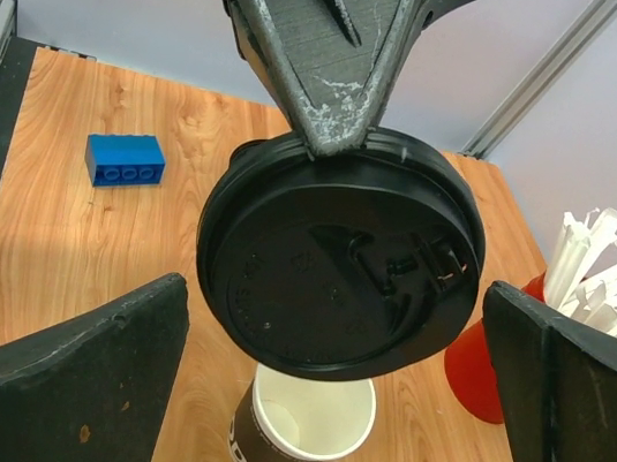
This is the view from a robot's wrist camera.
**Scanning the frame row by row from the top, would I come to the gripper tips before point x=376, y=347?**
Yes.

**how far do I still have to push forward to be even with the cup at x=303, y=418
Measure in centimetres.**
To be level with the cup at x=303, y=418, the gripper must still advance 3.7 cm.

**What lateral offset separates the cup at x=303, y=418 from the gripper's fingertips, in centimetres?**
Seen from the wrist camera, the cup at x=303, y=418 is offset from the fingertips by 3.0 cm left.

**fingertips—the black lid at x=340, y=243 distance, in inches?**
The black lid at x=340, y=243 sits 0.9 in from the gripper's fingertips.

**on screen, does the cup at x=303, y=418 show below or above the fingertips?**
The cup at x=303, y=418 appears below the fingertips in the picture.

